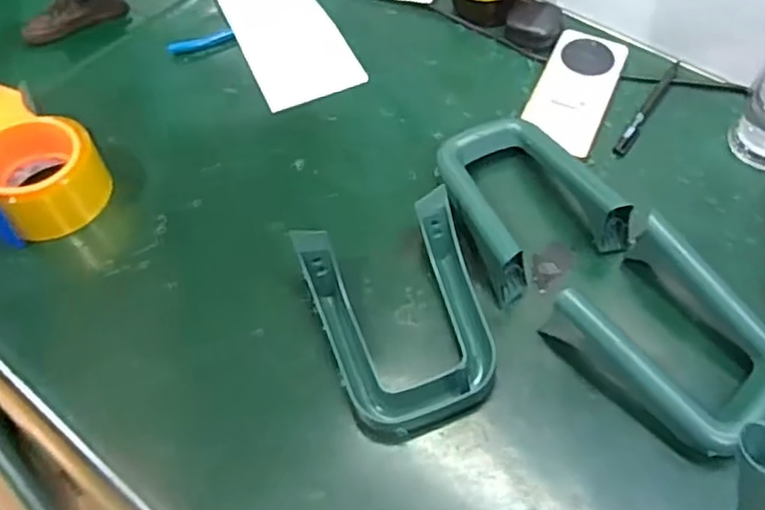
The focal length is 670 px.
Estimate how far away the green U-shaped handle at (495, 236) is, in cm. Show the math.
Endpoints: (450, 137), (522, 294)
Physical size ≈ 15.1 cm
Size in pixels = √((522 - 450)² + (294 - 137)²) = 173 px
Depth = focal length · physical size / size in pixels = 670 · 15.1 / 173 = 58.5 cm
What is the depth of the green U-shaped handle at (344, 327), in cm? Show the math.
Endpoints: (323, 232), (390, 441)
Physical size ≈ 16.7 cm
Size in pixels = √((390 - 323)² + (441 - 232)²) = 219 px
Depth = focal length · physical size / size in pixels = 670 · 16.7 / 219 = 51.1 cm
